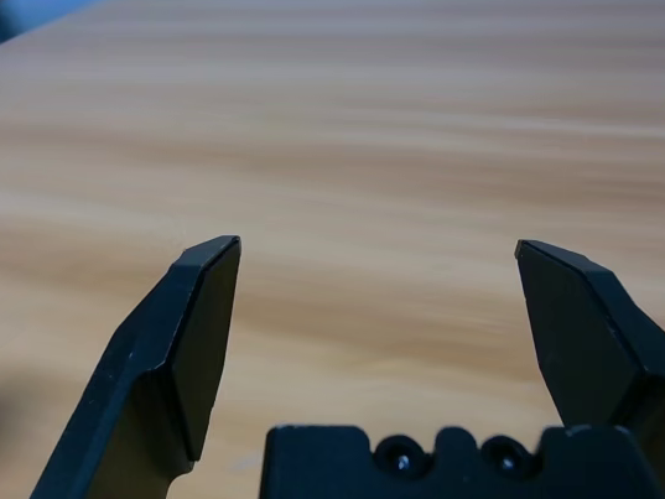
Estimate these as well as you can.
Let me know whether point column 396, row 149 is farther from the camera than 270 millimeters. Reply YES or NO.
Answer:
YES.
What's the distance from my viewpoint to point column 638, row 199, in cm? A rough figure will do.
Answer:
Around 34 centimeters.
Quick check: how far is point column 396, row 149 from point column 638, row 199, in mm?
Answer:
Around 197 millimeters.
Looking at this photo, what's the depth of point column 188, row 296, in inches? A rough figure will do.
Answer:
Around 4 inches.
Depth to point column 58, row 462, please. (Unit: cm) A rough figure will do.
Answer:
Around 7 centimeters.
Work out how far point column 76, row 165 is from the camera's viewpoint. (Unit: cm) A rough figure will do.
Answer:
Around 50 centimeters.
